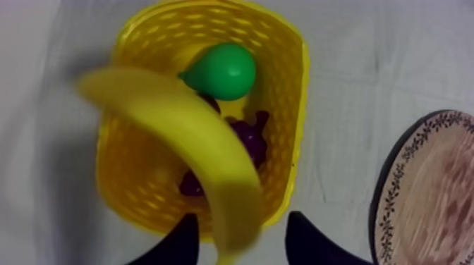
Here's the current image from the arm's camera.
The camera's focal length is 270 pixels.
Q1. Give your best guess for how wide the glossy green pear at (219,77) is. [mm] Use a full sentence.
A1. The width across the glossy green pear at (219,77) works out to 69 mm.

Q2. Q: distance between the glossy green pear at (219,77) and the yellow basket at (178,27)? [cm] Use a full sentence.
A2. The segment joining the glossy green pear at (219,77) and the yellow basket at (178,27) has a length of 7.1 cm.

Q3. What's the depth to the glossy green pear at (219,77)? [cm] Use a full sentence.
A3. The z-distance from the camera to the glossy green pear at (219,77) is 28.7 cm.

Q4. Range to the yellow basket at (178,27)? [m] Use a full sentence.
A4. The yellow basket at (178,27) lies at roughly 0.271 m from the camera.

